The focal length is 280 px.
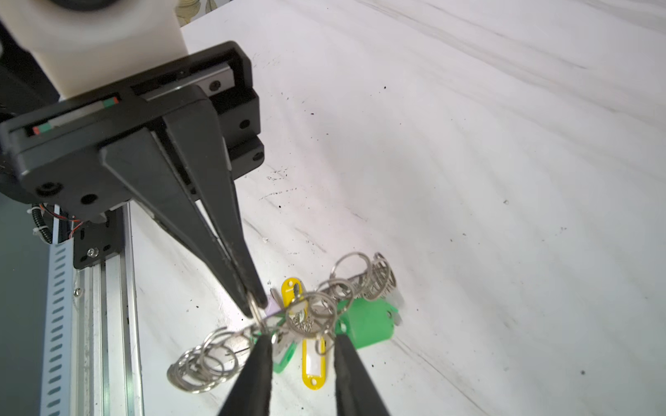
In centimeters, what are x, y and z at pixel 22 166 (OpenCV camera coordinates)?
(-10.5, -1.3, 8.1)

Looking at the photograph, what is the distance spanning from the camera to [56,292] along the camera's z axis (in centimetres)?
32.8

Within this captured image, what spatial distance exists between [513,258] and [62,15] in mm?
339

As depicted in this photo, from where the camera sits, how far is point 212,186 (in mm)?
104

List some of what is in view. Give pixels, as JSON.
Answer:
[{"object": "keys", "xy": [368, 323]}]

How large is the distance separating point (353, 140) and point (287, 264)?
16.2 centimetres

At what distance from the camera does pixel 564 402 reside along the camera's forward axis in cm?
25.0

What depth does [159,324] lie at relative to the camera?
0.302 metres

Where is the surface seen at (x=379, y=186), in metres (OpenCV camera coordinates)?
(0.050, -0.024, 0.324)

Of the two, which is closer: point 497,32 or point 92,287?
point 92,287

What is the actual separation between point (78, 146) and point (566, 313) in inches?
13.99

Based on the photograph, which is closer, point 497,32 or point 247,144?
point 247,144

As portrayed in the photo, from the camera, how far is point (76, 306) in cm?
31.9

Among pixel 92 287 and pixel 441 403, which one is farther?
pixel 92 287

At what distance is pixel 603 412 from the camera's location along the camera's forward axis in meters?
0.246

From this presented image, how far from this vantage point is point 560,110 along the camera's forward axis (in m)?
0.328

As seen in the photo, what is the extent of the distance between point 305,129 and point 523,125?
0.247m

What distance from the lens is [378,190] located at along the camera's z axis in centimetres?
32.3
